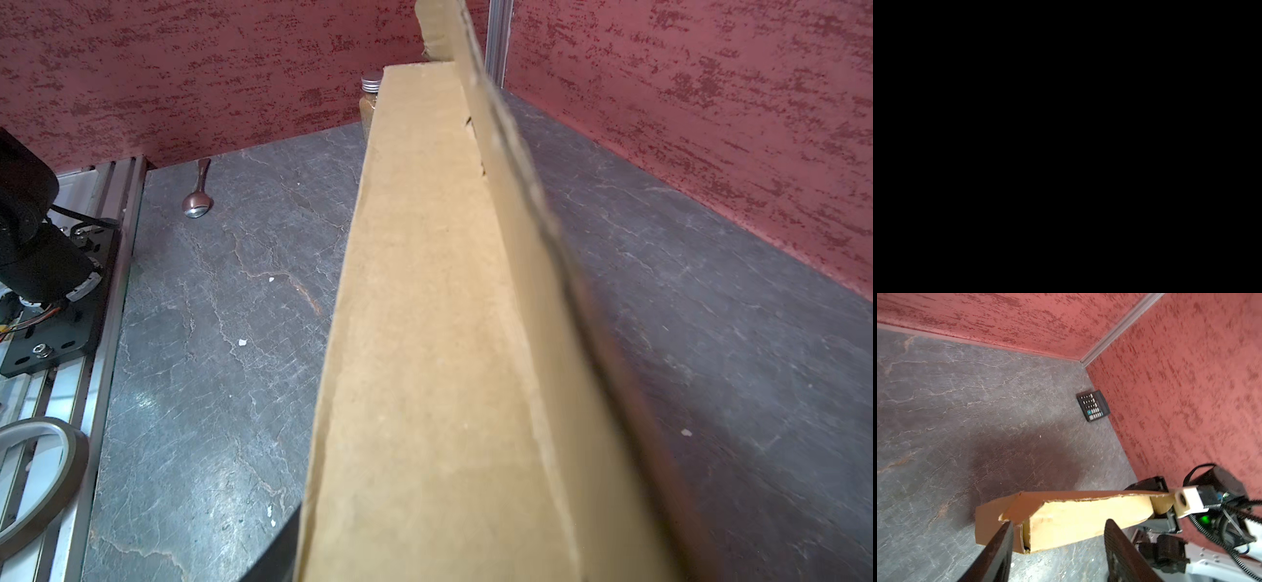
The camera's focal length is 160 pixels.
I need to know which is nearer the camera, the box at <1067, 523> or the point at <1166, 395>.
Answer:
The box at <1067, 523>
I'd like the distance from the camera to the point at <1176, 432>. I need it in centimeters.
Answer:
Approximately 72.1 cm
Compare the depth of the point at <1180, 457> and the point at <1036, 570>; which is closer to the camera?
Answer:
The point at <1036, 570>
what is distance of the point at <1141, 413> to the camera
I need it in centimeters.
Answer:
Approximately 78.7 cm
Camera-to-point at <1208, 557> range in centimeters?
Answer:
Approximately 47.6 cm
